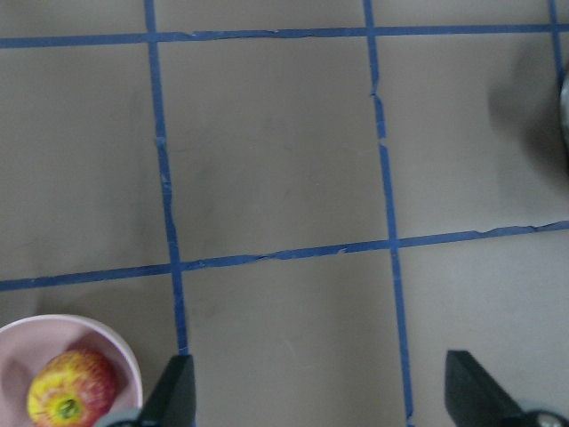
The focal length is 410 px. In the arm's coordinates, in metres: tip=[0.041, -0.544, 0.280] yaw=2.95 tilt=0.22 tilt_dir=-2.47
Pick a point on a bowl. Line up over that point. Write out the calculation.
Bowl: pixel (32, 340)
Going straight down, the gripper lands at: (261, 288)
Gap right in the picture ≈ -0.222 m
Gap up in the picture ≈ -0.043 m
Picture right, in the arm's axes = (cos(yaw), sin(yaw)) = (cos(2.95), sin(2.95)) = (-0.982, 0.190)
Picture up, in the arm's axes = (-sin(yaw), cos(yaw)) = (-0.190, -0.982)
Move = gap right · picture right + gap up · picture up = -0.222 · (-0.982, 0.190) + (-0.043) · (-0.190, -0.982) = (0.226, 0.000) m
Goal = tip + move = (0.041, -0.544) + (0.226, 0.000) = (0.267, -0.544) m
Distance to move = √(0.226² + 0.000²) = 0.226 m
Already lined up (within 0.02 m)? 0.226 ≥ 0.02, so no
